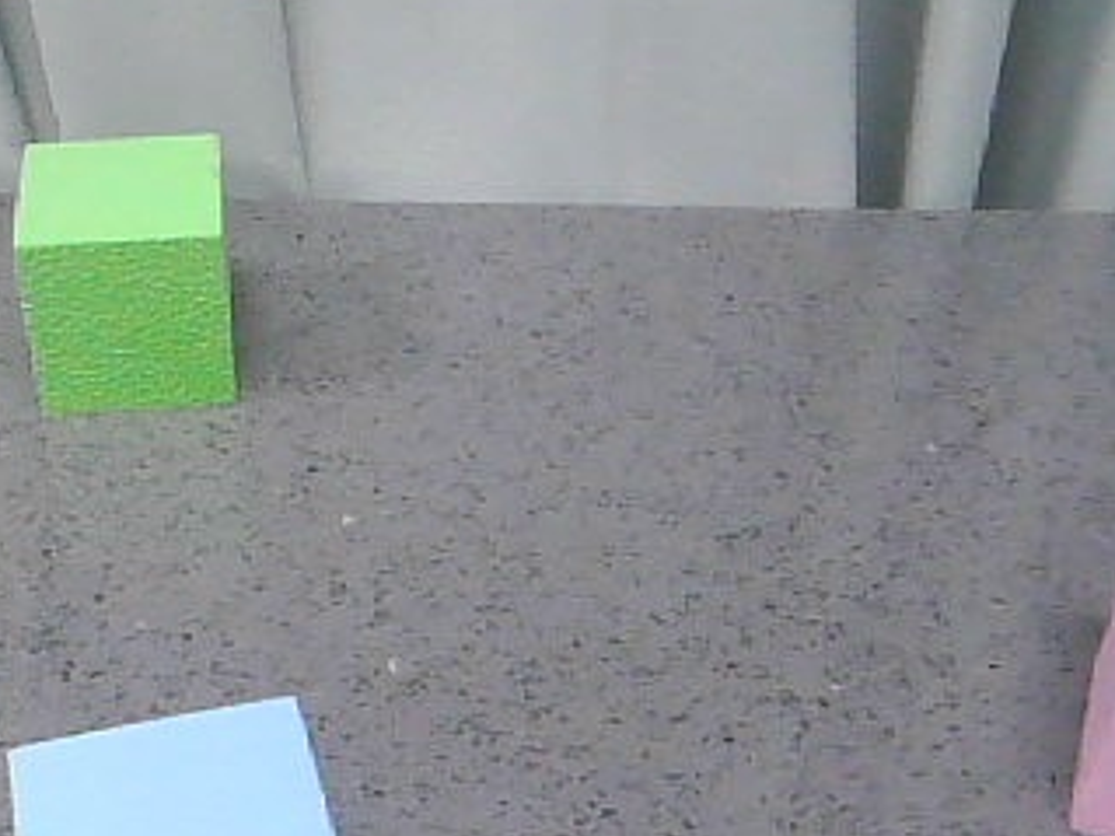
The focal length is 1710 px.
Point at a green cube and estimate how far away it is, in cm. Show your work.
Location: (117, 236)
Edge pixels: (114, 143), (132, 408)
Apparent span = √((132 - 114)² + (408 - 143)²) = 266 px
Real span ≈ 8.1 cm
Depth = focal length × real span / apparent span = 1710 × 8.1 / 266 = 52.1 cm
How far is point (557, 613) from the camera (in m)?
0.462
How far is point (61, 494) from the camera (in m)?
0.506
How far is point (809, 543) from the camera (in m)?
0.480
